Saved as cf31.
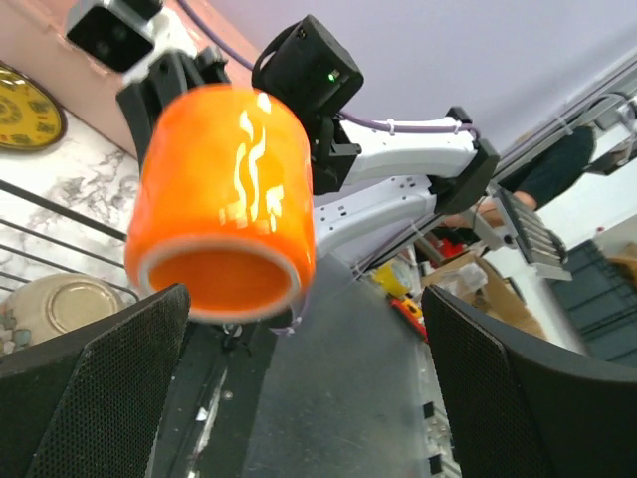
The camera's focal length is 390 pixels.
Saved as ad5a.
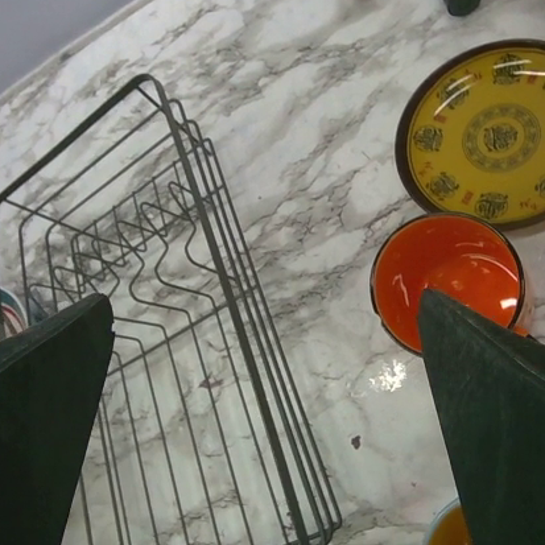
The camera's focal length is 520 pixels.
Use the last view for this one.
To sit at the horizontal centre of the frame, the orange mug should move left.
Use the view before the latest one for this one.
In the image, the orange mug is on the left.
